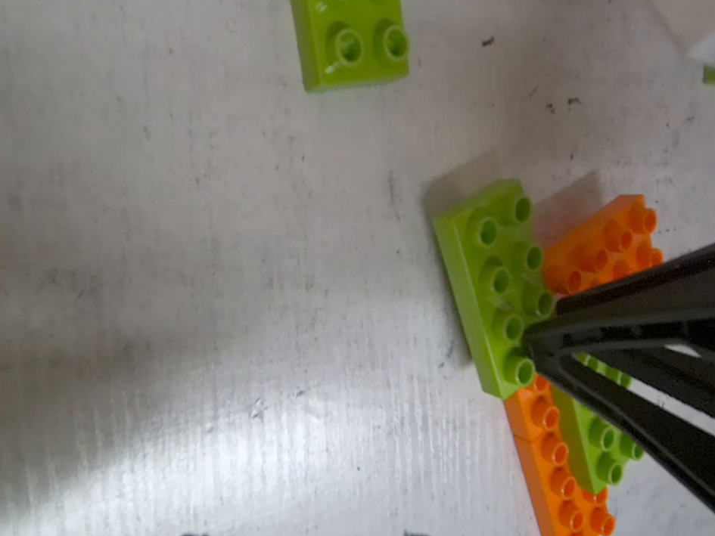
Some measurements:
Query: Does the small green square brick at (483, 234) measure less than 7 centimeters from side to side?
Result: Yes
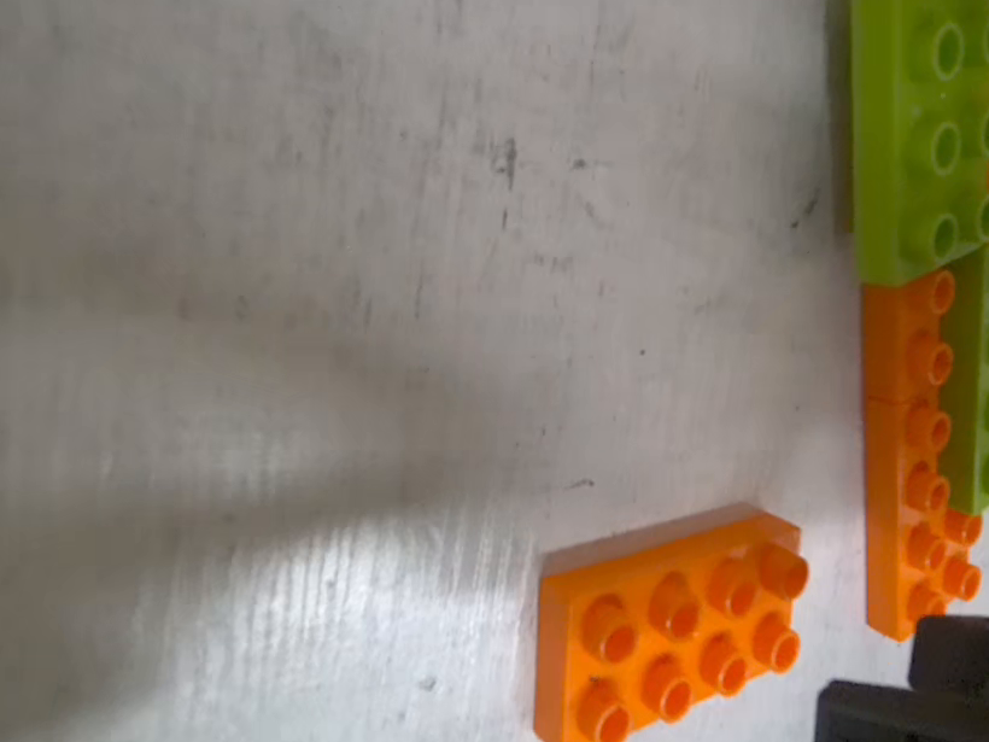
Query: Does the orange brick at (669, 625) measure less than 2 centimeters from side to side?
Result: No
